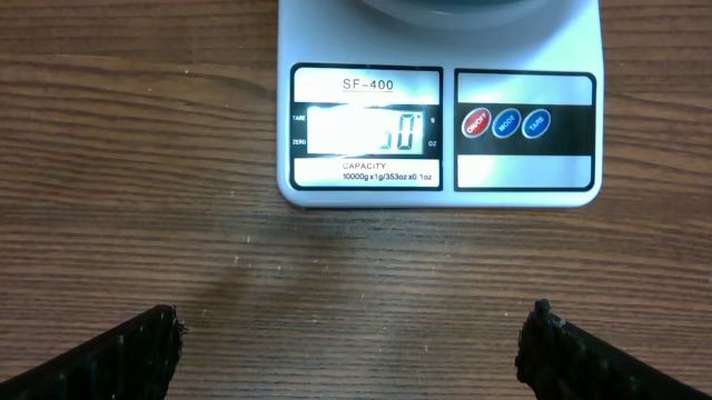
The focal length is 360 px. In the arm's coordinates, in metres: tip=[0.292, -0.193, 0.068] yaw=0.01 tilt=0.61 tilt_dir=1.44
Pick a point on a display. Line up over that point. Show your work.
Display: pixel (352, 129)
Going straight down, the gripper lands at: (339, 295)
Gap right in the picture ≈ 0.004 m
Gap up in the picture ≈ 0.074 m
Picture right, in the arm's axes = (cos(yaw), sin(yaw)) = (cos(0.01), sin(0.01)) = (1.000, 0.010)
Picture up, in the arm's axes = (-sin(yaw), cos(yaw)) = (-0.010, 1.000)
Move = gap right × picture right + gap up × picture up = 0.004 × (1.000, 0.010) + 0.074 × (-0.010, 1.000) = (0.003, 0.074) m
Target = tip + move = (0.292, -0.193) + (0.003, 0.074) = (0.295, -0.119) m
Length of the move = √(0.003² + 0.074²) = 0.074 m
Lined up already (within 0.02 m)? 0.074 ≥ 0.02, so no
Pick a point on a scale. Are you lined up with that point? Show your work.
Scale: pixel (441, 90)
Going straight down, the gripper lands at: (339, 295)
Gap right in the picture ≈ 0.043 m
Gap up in the picture ≈ 0.093 m
Picture right, in the arm's axes = (cos(yaw), sin(yaw)) = (cos(0.01), sin(0.01)) = (1.000, 0.010)
Picture up, in the arm's axes = (-sin(yaw), cos(yaw)) = (-0.010, 1.000)
Move = gap right × picture right + gap up × picture up = 0.043 × (1.000, 0.010) + 0.093 × (-0.010, 1.000) = (0.042, 0.093) m
Target = tip + move = (0.292, -0.193) + (0.042, 0.093) = (0.334, -0.100) m
Length of the move = √(0.042² + 0.093²) = 0.102 m
Lined up (within 0.02 m)? 0.102 ≥ 0.02, so no
